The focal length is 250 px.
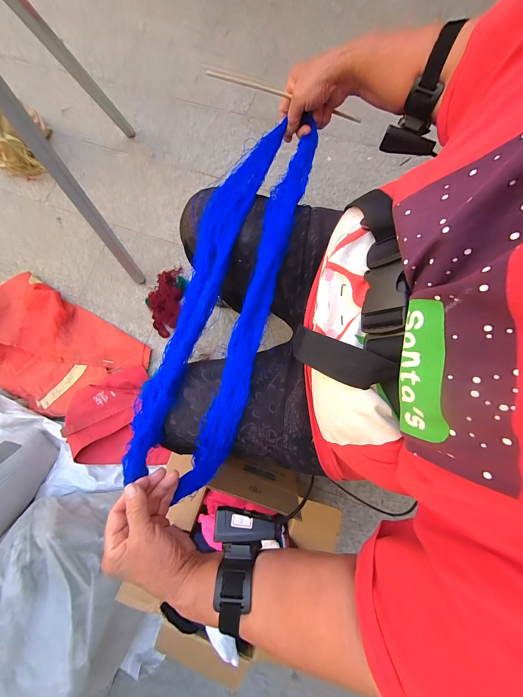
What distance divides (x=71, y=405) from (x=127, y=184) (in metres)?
0.80

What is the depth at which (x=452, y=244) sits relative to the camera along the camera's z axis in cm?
14.6

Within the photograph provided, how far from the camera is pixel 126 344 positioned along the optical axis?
816 millimetres

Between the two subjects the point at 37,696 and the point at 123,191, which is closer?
the point at 37,696

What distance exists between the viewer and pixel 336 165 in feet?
3.21

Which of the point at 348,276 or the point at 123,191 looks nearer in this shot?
the point at 348,276

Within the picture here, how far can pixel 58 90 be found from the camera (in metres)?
1.04

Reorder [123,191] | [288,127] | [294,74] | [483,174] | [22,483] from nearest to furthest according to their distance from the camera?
[483,174], [294,74], [288,127], [22,483], [123,191]

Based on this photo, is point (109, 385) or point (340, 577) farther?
point (109, 385)

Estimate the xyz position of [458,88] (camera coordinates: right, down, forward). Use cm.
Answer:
(20.6, -27.1, 25.7)

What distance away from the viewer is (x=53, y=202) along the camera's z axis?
0.94 metres

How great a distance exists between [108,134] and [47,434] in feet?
3.77

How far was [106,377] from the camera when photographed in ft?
2.52

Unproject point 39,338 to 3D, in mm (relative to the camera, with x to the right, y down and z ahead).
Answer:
(-721, -34, 798)

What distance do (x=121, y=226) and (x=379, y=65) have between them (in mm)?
898

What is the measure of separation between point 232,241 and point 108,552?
1.307 feet

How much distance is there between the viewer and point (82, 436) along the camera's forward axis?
679 mm

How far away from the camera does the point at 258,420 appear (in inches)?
12.98

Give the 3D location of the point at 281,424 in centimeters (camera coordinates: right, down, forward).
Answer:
(2.6, 10.1, 32.7)

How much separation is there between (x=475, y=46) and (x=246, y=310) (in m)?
0.35

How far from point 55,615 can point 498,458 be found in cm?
78.1

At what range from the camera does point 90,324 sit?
2.722ft

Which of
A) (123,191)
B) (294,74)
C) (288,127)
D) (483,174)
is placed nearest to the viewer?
(483,174)
